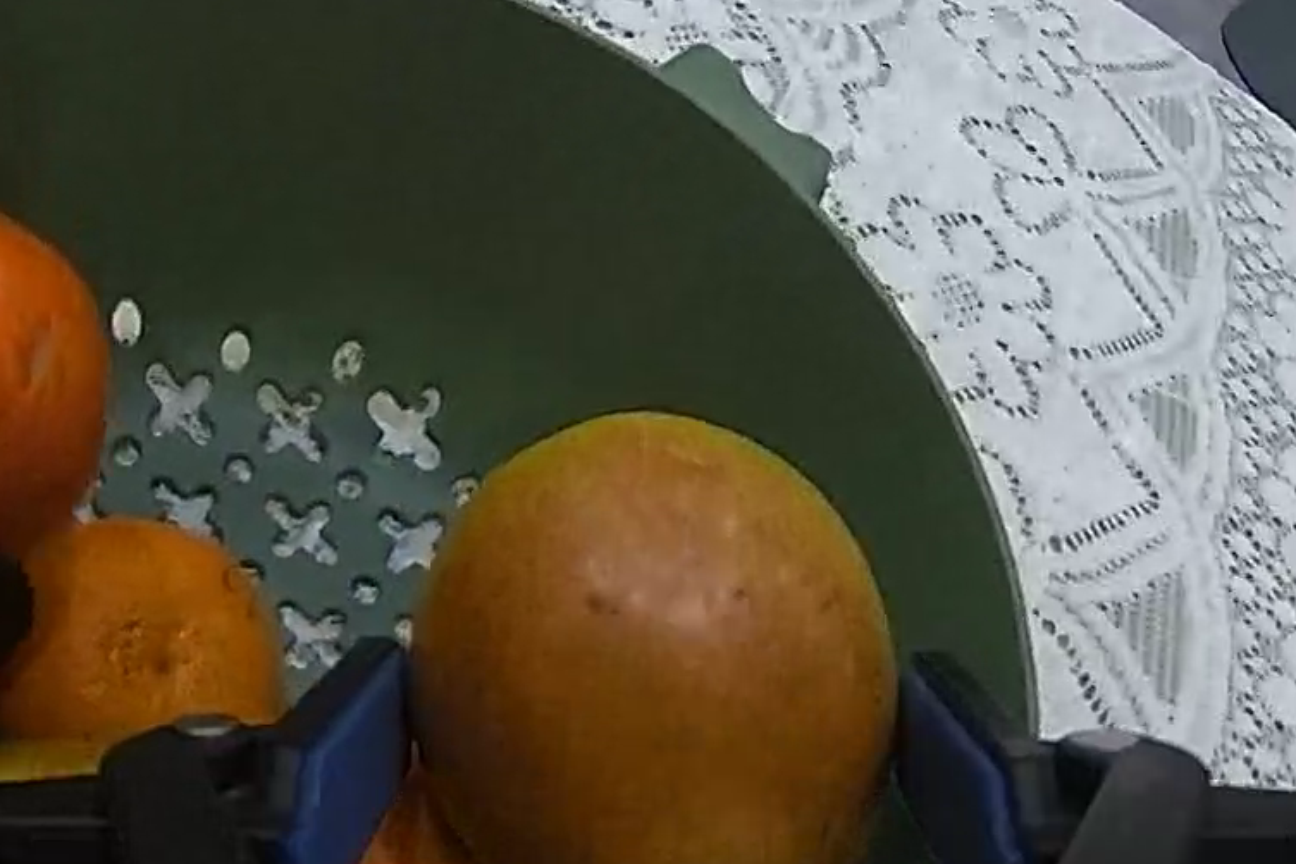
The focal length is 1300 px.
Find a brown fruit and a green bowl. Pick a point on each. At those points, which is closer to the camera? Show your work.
Brown fruit: at (654, 673), depth ≈ 11.7 cm
Green bowl: at (386, 224), depth ≈ 21.6 cm
Compare the depths: 11.7 < 21.6
Closer to the camera: brown fruit
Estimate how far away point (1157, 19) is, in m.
1.398
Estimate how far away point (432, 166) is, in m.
0.207
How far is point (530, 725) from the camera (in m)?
0.120
